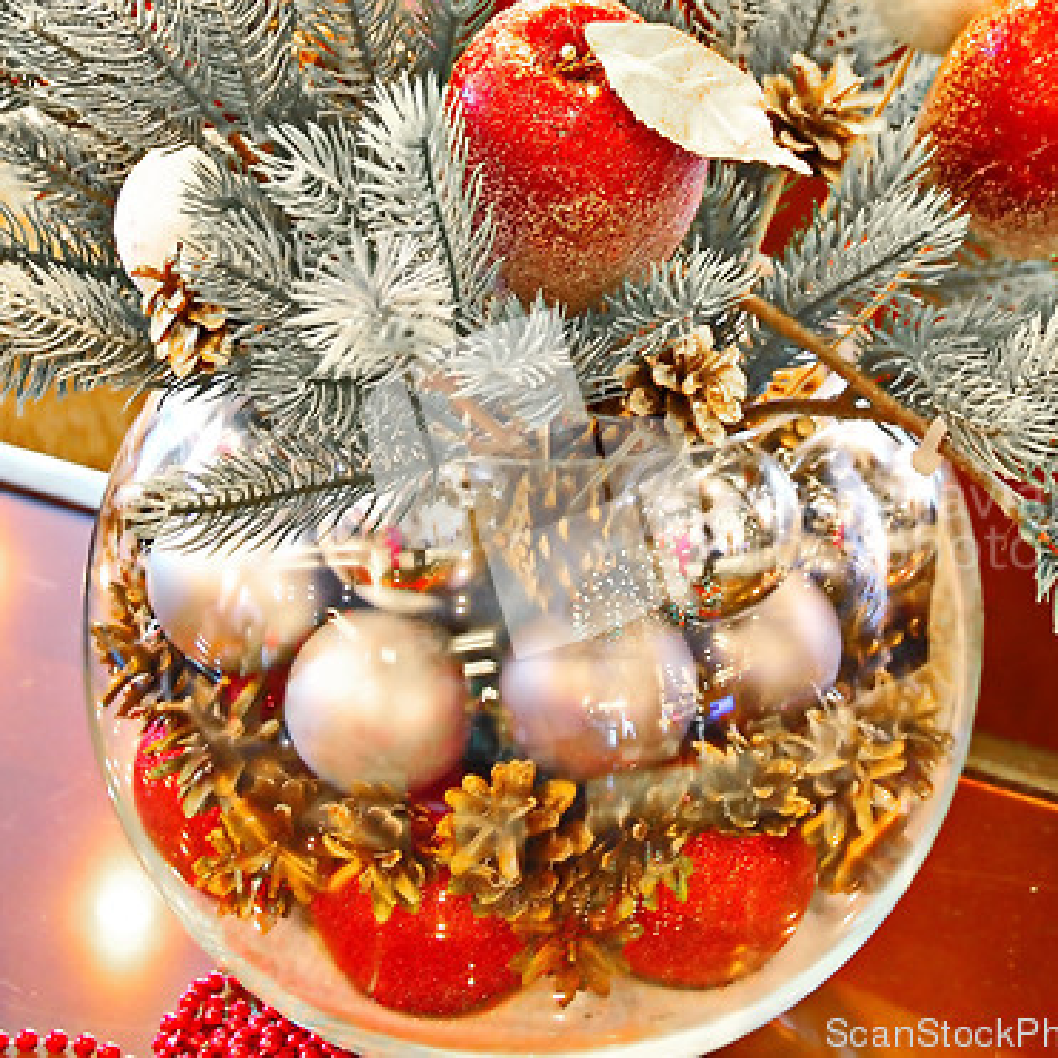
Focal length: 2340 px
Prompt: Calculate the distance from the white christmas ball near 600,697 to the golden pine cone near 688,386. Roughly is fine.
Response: About 0.09 meters

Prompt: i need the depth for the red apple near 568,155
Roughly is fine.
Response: About 0.63 meters

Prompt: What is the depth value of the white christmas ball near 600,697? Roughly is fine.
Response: About 0.67 meters

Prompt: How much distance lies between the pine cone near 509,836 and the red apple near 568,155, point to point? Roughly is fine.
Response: About 0.19 meters

